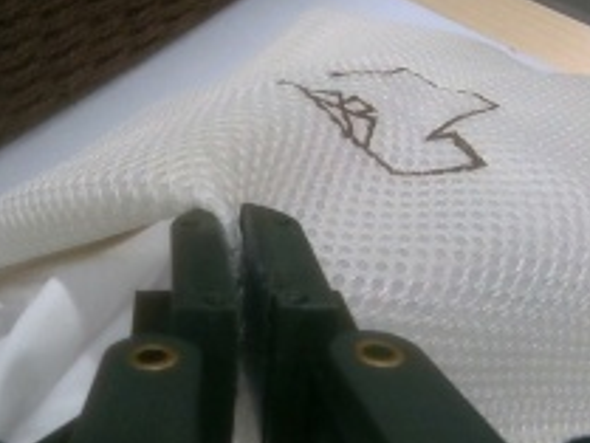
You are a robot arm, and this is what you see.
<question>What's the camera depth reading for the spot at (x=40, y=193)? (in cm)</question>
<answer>14.0 centimeters</answer>
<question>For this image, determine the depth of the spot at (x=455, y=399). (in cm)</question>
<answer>6.6 centimeters</answer>
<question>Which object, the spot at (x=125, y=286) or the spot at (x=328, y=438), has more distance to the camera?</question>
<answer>The spot at (x=125, y=286)</answer>
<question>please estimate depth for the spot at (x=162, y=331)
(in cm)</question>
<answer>8.3 centimeters</answer>
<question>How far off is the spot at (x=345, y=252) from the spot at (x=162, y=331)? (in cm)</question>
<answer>6.1 centimeters</answer>
